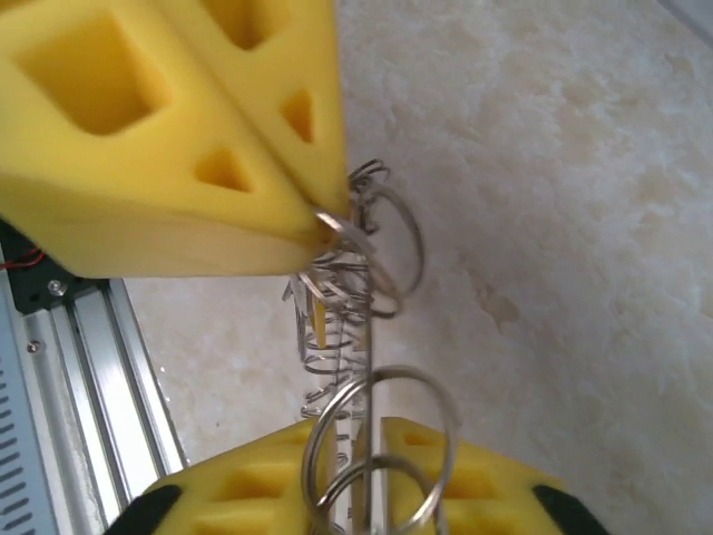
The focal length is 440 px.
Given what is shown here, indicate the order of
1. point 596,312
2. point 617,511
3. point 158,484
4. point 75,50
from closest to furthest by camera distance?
point 75,50 < point 158,484 < point 617,511 < point 596,312

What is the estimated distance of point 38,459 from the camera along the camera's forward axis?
0.313 m

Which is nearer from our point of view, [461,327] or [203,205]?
[203,205]

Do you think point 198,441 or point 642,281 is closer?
point 198,441

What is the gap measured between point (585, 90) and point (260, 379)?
461mm

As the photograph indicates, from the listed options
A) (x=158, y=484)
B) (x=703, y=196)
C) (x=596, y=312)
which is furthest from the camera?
(x=703, y=196)

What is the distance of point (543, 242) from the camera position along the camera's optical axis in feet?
1.330

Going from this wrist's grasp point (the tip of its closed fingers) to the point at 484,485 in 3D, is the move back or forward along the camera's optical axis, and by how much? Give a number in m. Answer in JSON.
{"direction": "back", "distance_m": 0.023}

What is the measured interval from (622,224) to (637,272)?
0.050 m

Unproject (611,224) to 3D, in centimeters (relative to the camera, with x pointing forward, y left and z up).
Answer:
(41.7, -24.4, 4.6)

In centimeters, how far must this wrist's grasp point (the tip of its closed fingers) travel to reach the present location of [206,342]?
28.8

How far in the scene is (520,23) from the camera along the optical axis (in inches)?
20.68

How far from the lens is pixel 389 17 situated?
519 millimetres

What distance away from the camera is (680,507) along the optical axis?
0.321m

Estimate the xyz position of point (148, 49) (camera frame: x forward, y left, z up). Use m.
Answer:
(0.045, 0.021, 0.023)

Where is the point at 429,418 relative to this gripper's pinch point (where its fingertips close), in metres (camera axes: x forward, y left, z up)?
(0.245, -0.056, -0.078)

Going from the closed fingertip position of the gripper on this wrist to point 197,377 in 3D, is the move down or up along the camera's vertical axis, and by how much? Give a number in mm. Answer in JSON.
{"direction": "down", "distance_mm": 47}

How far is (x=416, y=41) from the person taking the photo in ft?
1.655

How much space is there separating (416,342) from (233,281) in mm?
163

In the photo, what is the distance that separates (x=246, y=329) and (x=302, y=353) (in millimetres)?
52

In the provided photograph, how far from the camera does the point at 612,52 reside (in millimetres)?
513

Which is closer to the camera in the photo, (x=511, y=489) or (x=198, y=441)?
(x=511, y=489)

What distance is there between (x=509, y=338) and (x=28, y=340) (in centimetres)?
39.1

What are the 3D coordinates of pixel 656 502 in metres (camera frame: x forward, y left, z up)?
(0.322, -0.222, -0.170)

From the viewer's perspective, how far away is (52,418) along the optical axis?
325 mm

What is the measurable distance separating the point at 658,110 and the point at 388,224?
1.120 ft

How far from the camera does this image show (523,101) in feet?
1.557
